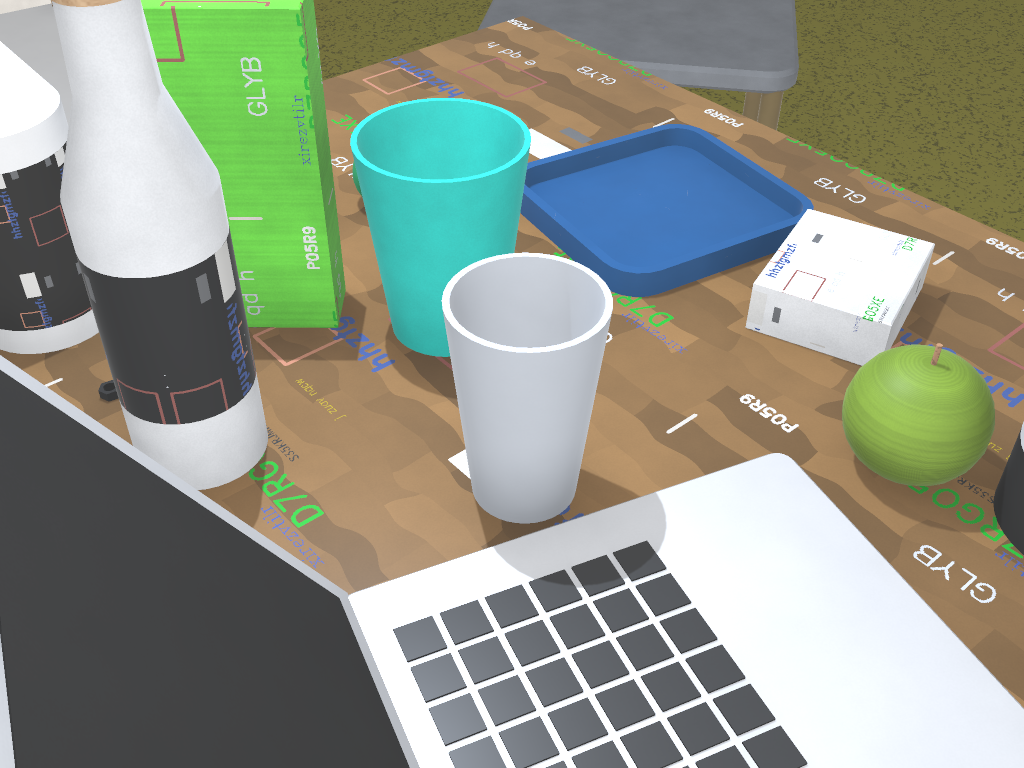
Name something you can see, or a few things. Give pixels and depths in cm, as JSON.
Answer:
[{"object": "box", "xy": [261, 145], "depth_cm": 51.4}, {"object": "tray", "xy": [659, 208], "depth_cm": 67.5}]

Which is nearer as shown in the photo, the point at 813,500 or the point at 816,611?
the point at 816,611

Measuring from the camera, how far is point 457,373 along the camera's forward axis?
1.426ft

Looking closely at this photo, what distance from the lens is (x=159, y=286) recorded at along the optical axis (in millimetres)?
421

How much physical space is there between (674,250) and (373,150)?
0.194m

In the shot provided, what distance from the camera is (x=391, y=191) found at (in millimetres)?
496

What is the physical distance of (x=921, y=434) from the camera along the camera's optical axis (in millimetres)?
459

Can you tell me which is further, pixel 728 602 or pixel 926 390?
pixel 926 390

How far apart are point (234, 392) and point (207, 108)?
0.135m

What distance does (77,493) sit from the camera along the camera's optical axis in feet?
0.959

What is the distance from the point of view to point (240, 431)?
48.5cm

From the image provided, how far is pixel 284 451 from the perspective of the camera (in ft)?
1.676

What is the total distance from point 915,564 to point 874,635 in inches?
2.24

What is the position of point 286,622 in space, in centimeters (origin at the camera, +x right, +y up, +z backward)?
(-7.4, -7.8, -35.7)

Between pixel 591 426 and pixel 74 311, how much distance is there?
0.890ft

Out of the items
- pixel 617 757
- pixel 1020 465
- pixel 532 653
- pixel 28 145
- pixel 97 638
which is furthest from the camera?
pixel 28 145

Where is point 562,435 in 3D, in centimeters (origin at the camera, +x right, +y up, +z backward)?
(2.0, -2.1, -44.2)

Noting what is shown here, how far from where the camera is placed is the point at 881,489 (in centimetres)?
49.4
